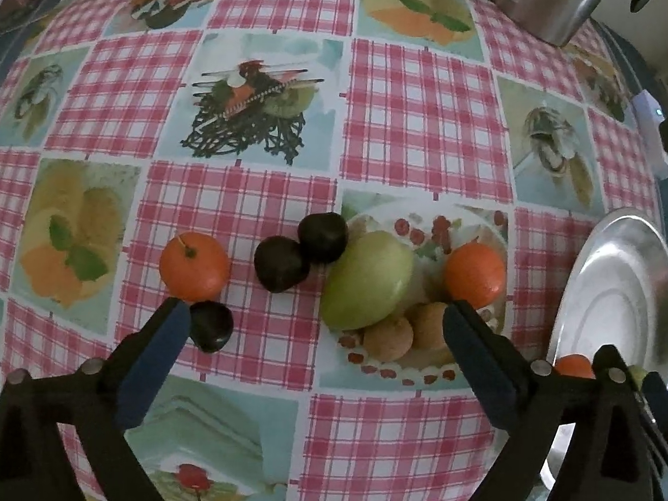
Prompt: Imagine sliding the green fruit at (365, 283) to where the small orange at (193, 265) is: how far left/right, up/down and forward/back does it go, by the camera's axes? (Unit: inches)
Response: left 3.2 in, up 0.3 in and forward 0.2 in

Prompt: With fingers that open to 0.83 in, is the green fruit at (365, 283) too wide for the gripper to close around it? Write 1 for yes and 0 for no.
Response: 1

